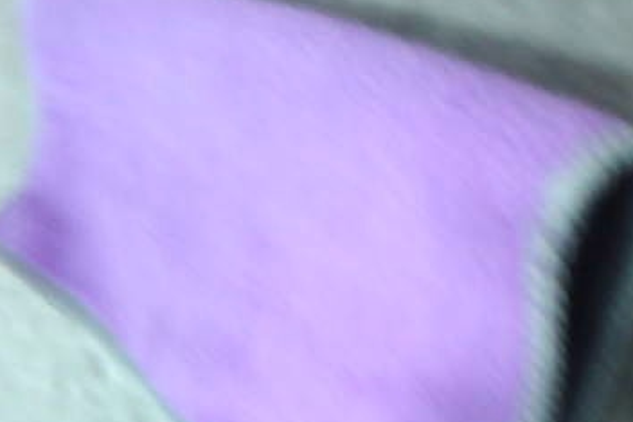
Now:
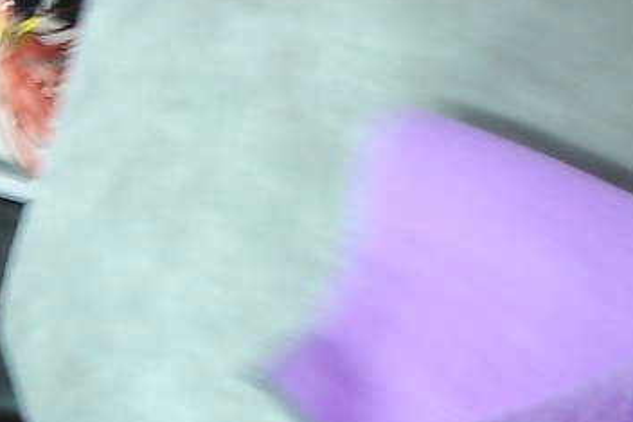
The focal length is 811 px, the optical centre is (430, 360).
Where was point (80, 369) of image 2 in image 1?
out of view
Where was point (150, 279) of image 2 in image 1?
out of view
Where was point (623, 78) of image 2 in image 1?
out of view
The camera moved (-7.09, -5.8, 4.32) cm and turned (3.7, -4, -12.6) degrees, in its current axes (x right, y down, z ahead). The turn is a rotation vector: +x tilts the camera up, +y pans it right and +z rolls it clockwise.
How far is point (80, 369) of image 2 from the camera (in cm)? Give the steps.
Match in image 1: out of view, so can't triangulate
Depth ≈ 49.7 cm
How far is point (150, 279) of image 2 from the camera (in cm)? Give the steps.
Match in image 1: out of view, so can't triangulate
Depth ≈ 43.1 cm
